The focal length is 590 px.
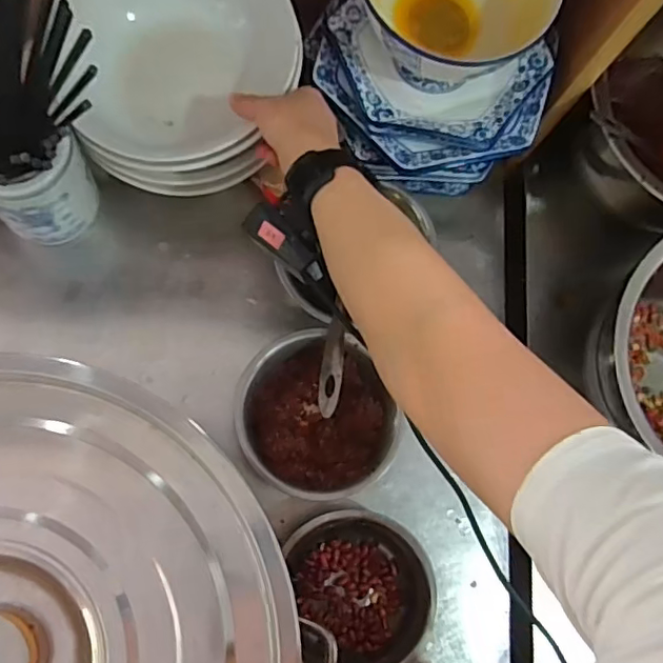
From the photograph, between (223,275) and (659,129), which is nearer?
(223,275)

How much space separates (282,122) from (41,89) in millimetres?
199

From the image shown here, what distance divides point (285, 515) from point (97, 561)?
0.276m

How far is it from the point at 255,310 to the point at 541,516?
1.435ft

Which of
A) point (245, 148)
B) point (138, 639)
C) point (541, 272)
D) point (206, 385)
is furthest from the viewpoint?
point (541, 272)

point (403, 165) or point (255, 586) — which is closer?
point (255, 586)

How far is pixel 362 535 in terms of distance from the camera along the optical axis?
2.010 ft

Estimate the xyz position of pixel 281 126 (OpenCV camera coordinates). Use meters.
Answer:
(-0.041, -0.159, 0.499)

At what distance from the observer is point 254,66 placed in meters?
0.601

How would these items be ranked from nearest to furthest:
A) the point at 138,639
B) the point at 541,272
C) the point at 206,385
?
the point at 138,639 → the point at 206,385 → the point at 541,272

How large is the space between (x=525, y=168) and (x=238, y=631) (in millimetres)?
623

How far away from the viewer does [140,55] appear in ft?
1.932

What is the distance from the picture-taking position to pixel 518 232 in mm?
712

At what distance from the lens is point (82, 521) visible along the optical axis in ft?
1.158

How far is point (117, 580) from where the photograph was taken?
338 mm

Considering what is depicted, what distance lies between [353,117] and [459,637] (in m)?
0.533

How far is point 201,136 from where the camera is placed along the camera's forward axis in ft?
1.995

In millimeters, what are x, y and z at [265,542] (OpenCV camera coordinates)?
(-40, 129, 347)

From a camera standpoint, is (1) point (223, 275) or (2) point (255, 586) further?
(1) point (223, 275)

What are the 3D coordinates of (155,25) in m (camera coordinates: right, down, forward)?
(-0.163, -0.276, 0.585)

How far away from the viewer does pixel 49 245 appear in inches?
24.47

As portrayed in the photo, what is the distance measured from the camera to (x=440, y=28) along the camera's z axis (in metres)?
0.604

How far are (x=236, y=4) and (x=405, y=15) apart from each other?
158 millimetres
